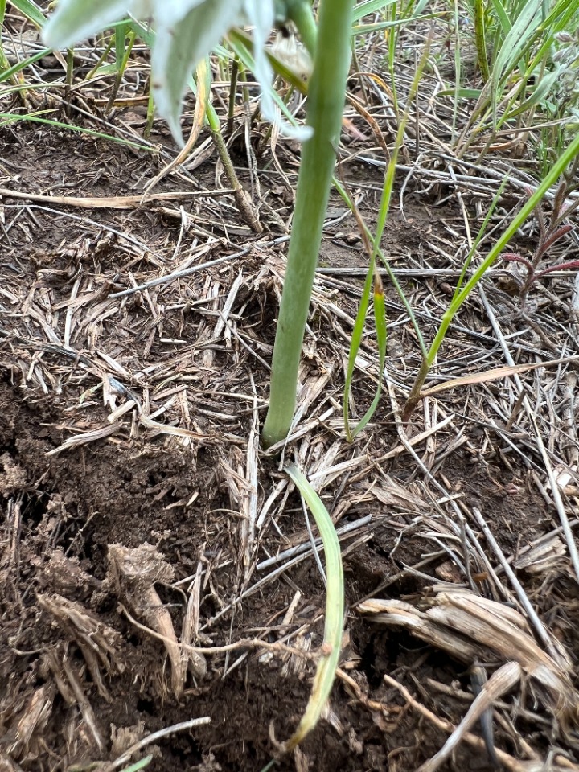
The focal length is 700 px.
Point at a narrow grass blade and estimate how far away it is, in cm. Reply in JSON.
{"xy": [378, 281], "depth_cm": 13.6}
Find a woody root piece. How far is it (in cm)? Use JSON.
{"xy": [151, 608], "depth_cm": 14.6}
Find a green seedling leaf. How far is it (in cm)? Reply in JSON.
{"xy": [330, 611], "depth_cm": 12.9}
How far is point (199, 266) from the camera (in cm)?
19.8
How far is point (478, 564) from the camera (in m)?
0.153
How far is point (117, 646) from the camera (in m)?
0.144
